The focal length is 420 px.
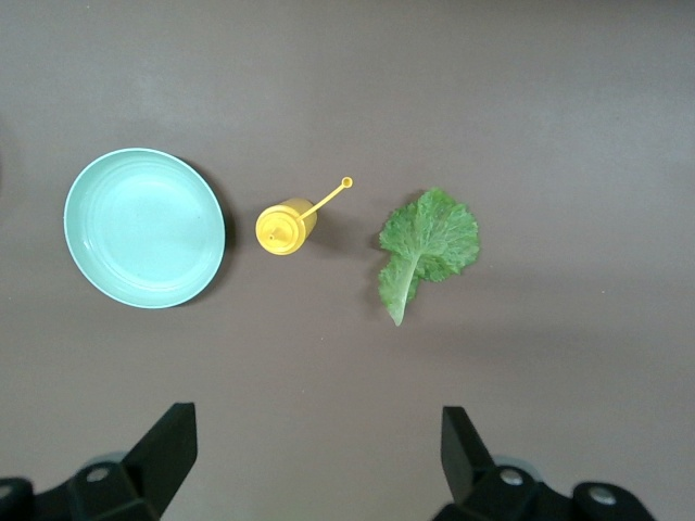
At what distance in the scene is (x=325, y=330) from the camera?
568mm

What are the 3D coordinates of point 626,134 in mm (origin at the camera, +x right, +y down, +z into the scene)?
(339, -158, 512)

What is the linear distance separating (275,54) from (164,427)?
18.61 inches

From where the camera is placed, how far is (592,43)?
0.492 m

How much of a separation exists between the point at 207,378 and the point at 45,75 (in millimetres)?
430

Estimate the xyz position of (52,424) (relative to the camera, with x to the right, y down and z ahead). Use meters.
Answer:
(-0.429, 0.235, 0.600)

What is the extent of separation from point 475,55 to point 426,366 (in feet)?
1.310

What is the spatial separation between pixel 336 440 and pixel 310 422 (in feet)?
0.152

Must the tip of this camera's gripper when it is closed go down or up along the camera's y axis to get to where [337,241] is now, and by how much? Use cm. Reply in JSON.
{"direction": "up", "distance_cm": 8.6}

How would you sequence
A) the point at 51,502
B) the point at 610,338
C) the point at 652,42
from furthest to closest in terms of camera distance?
1. the point at 610,338
2. the point at 652,42
3. the point at 51,502

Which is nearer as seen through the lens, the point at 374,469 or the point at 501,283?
the point at 501,283

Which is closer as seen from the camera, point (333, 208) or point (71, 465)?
point (333, 208)

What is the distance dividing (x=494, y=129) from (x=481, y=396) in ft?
1.178

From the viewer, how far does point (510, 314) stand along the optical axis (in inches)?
22.12

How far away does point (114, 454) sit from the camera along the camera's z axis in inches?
23.96

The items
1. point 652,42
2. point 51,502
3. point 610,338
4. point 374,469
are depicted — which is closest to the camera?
point 51,502

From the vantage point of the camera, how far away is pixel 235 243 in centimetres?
54.4

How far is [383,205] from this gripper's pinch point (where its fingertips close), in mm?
395

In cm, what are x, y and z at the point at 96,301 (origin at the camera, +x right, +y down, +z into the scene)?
(-34.2, 5.2, 56.1)

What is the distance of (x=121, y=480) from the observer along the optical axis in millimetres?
105

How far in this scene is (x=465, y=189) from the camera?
52.8cm

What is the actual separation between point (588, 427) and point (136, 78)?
0.759m

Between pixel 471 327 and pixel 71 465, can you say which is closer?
pixel 471 327

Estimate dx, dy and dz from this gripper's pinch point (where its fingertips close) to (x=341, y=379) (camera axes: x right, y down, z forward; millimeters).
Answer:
(-2, 103, 419)

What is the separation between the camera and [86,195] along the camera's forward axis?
0.514 meters

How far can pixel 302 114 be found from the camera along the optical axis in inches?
20.06

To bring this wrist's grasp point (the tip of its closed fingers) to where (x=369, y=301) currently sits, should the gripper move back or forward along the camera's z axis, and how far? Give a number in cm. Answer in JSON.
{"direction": "forward", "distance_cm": 39.5}
